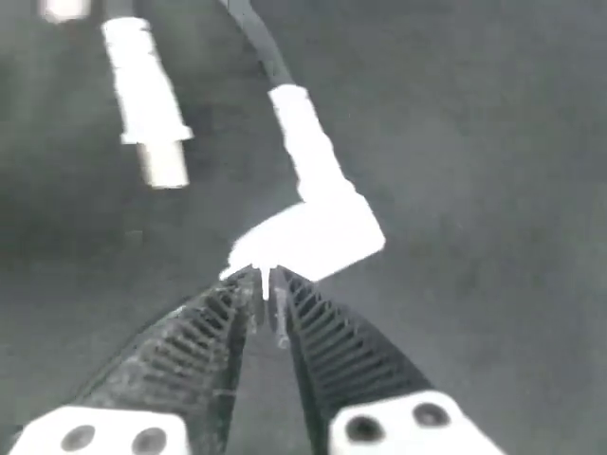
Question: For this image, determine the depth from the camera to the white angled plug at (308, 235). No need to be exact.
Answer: about 148 millimeters

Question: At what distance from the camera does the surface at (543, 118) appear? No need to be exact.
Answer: about 165 millimeters

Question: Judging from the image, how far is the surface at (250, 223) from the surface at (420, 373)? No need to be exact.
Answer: about 95 millimeters

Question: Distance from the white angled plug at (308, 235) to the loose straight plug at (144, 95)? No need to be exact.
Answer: about 73 millimeters

